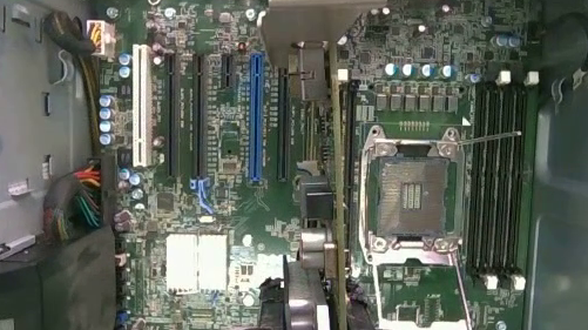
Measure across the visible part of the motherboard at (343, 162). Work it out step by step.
Physical size: about 30.7 cm
Edges: (116, 162), (532, 162)
Size in pixels = 532 - 116 = 416 px
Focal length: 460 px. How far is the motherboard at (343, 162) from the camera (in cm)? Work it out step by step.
Distance from the camera = focal length * physical size / size in pixels = 460 * 30.7 / 416 = 33.9 cm
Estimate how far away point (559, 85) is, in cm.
31.3
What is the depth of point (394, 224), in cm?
34.2
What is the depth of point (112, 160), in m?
0.333
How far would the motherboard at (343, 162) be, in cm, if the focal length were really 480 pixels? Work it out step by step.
Distance from the camera = focal length * physical size / size in pixels = 480 * 30.7 / 416 = 35.4 cm
